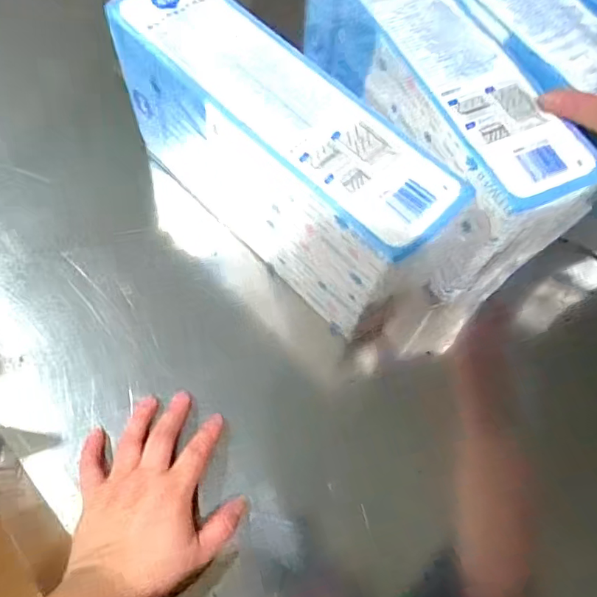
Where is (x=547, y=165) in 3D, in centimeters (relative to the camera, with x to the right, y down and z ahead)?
(17.6, -9.5, 36.5)

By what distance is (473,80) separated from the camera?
39.6cm

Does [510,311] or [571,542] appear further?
[510,311]

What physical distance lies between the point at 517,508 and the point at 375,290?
1.185 feet

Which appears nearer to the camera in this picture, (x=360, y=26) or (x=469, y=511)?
(x=360, y=26)

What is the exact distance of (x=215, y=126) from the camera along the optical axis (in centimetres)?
38.9

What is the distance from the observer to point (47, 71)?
0.591m

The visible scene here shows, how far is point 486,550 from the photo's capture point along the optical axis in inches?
23.69

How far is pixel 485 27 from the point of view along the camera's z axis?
423 millimetres

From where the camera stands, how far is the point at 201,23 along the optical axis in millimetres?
394

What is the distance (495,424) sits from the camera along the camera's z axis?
59.7cm

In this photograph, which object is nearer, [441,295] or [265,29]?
[265,29]

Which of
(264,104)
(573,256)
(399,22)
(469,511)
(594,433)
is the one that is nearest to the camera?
(264,104)

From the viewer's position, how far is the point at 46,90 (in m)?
0.577

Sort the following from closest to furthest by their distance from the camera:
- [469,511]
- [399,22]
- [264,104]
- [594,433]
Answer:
[264,104] → [399,22] → [594,433] → [469,511]

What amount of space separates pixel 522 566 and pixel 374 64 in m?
0.536

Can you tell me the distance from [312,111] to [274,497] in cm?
29.9

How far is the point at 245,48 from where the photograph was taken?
38.6cm

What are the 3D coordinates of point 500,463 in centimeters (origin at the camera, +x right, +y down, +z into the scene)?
(23.0, 18.8, 59.3)

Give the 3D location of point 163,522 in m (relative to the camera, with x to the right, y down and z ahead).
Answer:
(-0.096, 0.159, 0.357)

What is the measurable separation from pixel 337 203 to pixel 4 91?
0.465 m

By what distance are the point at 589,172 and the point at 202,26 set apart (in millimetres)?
309

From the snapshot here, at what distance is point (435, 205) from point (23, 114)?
0.479m
